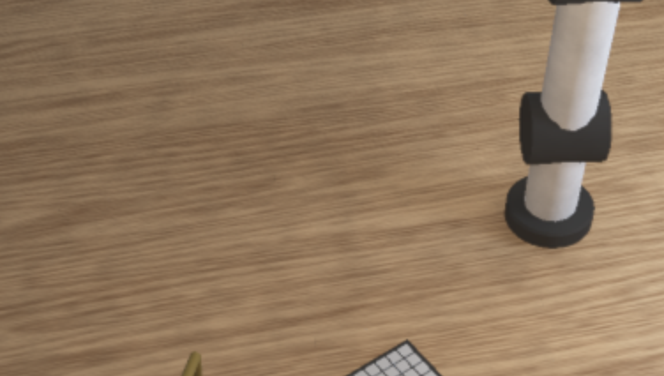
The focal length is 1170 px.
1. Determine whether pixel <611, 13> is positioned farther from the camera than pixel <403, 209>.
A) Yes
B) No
B
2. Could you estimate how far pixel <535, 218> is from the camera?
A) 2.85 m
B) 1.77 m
B
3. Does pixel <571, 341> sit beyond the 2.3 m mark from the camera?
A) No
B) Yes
A
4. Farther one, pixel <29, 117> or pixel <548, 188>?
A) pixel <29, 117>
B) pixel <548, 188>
A
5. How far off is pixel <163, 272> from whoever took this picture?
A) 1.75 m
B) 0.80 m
A
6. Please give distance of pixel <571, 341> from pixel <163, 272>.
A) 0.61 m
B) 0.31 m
A
